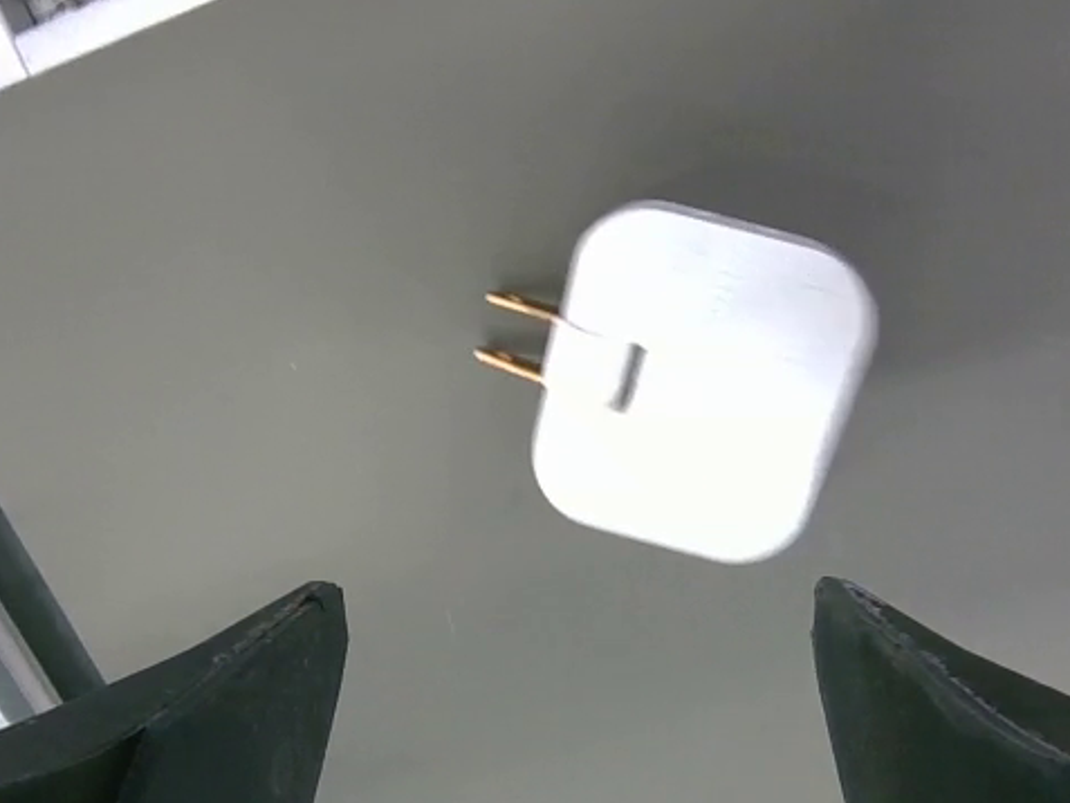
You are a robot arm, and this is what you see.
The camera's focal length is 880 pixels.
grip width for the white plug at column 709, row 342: 6 centimetres.
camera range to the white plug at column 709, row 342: 17 centimetres.
